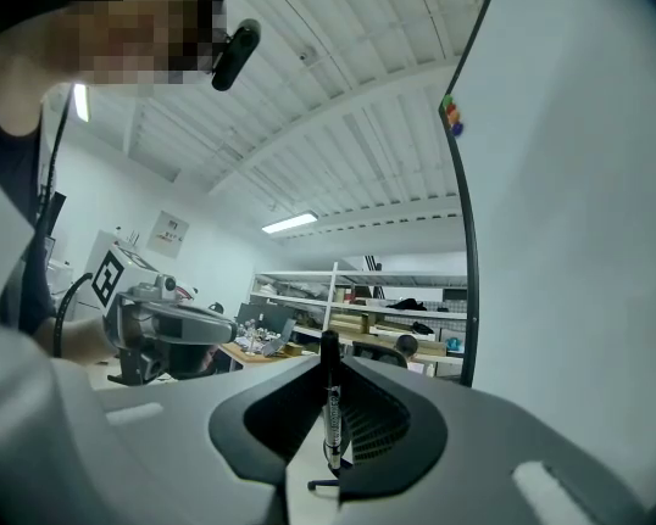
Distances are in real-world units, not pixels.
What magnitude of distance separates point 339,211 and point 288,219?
819 millimetres

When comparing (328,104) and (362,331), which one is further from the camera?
(362,331)

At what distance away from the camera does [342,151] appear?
1.74m

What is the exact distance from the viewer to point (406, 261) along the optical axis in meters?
4.33

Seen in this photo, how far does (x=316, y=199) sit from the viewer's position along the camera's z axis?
8.547 feet

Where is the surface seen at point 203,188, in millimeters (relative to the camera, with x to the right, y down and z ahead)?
(-1985, -1191, 2536)

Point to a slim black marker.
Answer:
[331,415]

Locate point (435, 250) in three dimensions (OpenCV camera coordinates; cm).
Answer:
(159.6, -18.9, 250.8)

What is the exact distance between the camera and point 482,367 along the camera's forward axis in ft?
0.49

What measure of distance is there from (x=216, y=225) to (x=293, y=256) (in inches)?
63.35

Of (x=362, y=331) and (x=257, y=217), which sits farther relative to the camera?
(x=257, y=217)

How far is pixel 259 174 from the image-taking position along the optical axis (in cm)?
225.5

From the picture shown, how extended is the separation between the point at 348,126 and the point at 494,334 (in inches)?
71.99

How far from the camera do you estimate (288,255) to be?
3.90 meters

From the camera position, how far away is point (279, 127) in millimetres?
1562

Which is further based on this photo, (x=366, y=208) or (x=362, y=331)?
(x=366, y=208)

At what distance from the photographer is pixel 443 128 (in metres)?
1.21

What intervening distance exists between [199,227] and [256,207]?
0.98 m
